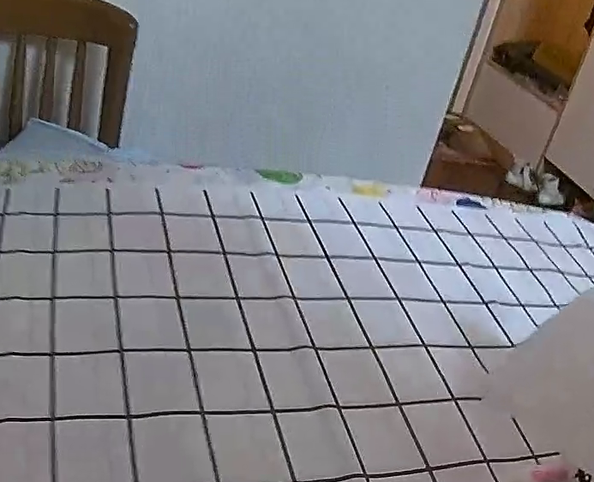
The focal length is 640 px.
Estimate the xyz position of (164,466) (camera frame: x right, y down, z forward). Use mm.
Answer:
(-63, 105, 285)

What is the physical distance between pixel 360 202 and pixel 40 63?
2.285ft

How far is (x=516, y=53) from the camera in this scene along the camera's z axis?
2888mm

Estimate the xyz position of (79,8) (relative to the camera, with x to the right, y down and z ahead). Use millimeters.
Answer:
(-323, -371, 907)

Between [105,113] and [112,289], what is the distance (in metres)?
0.680

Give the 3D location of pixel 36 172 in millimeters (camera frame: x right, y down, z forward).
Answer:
(-205, -61, 484)

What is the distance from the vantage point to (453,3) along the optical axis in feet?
4.164

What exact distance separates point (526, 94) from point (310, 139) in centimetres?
183.5

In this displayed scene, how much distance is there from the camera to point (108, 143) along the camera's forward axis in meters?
1.015

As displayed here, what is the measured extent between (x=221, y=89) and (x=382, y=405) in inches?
38.12

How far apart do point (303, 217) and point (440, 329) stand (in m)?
0.145

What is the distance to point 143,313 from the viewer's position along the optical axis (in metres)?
0.373

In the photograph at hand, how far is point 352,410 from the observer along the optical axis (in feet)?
1.135

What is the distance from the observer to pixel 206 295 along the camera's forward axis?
0.400 meters

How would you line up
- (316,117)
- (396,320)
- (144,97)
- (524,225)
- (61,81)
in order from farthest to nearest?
(316,117)
(144,97)
(61,81)
(524,225)
(396,320)

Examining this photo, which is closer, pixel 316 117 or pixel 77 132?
pixel 77 132

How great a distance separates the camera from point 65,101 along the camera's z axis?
1.024m

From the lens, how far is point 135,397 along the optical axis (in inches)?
12.50

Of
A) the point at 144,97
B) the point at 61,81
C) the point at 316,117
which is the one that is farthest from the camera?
the point at 316,117

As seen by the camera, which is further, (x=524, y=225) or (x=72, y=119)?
(x=72, y=119)

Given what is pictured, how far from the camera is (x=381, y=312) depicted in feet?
1.407

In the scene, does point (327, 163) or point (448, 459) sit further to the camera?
point (327, 163)

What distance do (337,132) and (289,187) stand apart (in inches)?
33.06
